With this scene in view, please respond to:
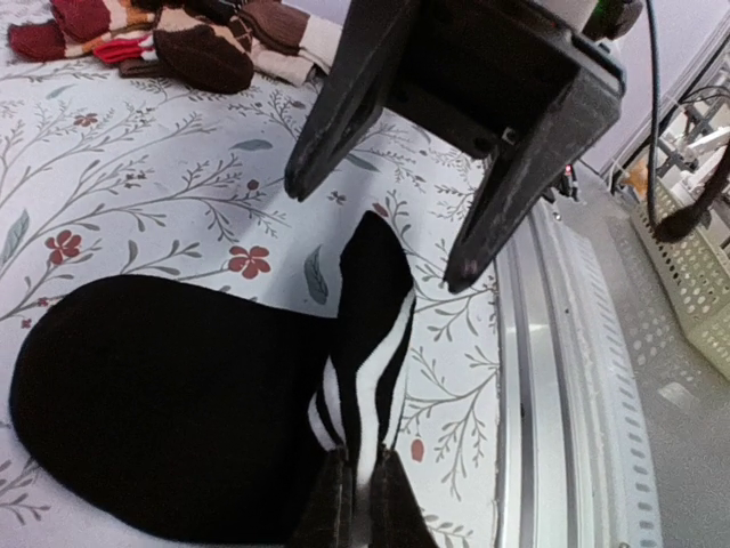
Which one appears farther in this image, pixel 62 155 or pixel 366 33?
pixel 62 155

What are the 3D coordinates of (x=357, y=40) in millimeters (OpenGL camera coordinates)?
(-1, 64, -97)

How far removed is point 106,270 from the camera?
0.12m

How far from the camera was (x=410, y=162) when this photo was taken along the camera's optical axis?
0.868 feet

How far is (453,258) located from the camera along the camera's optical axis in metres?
0.10

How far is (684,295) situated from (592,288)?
0.21 m

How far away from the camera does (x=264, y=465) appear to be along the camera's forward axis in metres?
0.10

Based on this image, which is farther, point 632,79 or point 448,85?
point 632,79

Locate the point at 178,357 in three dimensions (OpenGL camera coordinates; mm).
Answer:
(-55, -27, -106)

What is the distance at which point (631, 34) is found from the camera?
44.3 cm

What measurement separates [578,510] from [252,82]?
32.0cm

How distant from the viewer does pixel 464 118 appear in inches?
5.57

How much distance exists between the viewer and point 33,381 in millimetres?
78

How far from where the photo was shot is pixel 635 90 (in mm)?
492

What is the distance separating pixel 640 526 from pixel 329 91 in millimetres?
240

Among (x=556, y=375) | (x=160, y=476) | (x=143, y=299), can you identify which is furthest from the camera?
(x=556, y=375)

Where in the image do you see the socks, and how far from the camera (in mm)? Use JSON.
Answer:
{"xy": [172, 399], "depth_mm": 97}

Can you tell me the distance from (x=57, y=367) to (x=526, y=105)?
0.17 meters
